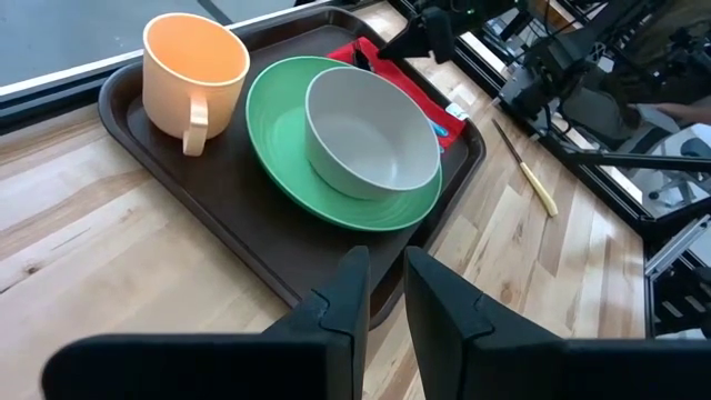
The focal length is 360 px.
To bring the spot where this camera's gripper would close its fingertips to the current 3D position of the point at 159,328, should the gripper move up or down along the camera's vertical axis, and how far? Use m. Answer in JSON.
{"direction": "down", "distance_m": 0.078}

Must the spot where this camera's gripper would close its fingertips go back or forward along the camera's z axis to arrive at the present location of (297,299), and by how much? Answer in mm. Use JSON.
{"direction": "forward", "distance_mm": 213}

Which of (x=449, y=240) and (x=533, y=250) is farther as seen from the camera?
(x=533, y=250)

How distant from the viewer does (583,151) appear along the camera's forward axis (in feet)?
2.390

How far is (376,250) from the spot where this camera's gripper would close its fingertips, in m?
0.298

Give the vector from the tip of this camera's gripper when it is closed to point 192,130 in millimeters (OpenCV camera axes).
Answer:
(-147, -80, 189)

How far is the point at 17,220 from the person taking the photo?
0.269m

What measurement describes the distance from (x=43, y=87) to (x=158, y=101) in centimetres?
10.2

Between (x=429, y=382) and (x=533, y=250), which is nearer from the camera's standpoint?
(x=429, y=382)

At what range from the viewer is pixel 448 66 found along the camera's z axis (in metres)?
0.729

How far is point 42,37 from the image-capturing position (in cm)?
127.5

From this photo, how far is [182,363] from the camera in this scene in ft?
0.112

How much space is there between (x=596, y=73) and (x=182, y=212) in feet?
2.389

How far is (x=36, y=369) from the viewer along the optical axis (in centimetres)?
23.4

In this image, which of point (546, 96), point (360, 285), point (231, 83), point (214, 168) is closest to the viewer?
point (360, 285)

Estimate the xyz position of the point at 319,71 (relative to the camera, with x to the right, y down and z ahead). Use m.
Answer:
(-0.051, -0.174, 0.475)

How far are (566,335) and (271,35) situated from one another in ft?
1.890

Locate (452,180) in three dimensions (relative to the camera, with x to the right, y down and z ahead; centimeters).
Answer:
(14.0, -3.4, 53.1)

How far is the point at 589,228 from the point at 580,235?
0.043 meters

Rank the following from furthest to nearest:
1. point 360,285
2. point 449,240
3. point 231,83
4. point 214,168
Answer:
point 449,240, point 214,168, point 231,83, point 360,285

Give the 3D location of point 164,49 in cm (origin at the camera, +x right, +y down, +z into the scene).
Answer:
(-17.6, -14.1, 32.5)

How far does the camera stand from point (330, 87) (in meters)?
0.420

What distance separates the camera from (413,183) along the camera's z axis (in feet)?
1.314

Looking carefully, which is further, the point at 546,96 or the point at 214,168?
the point at 546,96

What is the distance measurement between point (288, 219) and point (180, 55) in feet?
0.619

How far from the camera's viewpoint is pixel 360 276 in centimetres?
8.4

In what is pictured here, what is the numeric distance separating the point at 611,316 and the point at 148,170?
658 millimetres
